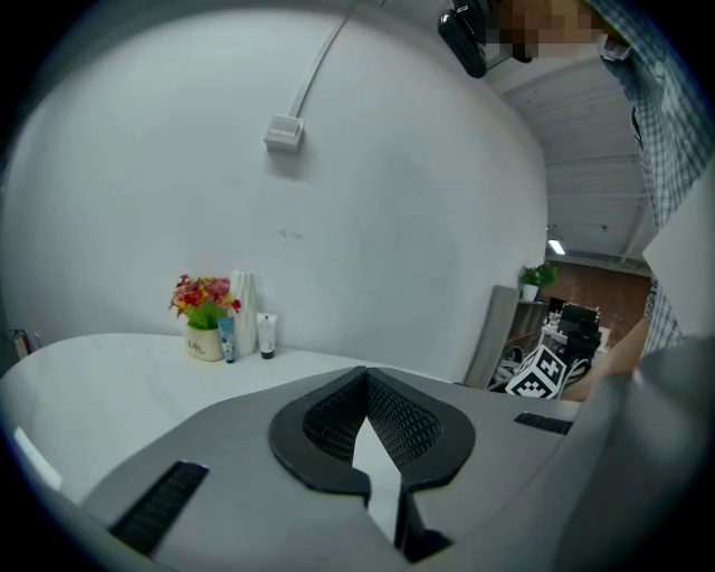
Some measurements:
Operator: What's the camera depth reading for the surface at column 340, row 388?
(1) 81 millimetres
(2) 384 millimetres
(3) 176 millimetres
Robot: 1
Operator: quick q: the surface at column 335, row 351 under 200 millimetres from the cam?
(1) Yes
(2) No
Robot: 2
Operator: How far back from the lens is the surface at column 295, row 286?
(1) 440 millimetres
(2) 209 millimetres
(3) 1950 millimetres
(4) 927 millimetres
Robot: 1
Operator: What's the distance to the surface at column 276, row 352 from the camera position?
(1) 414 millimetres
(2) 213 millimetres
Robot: 1
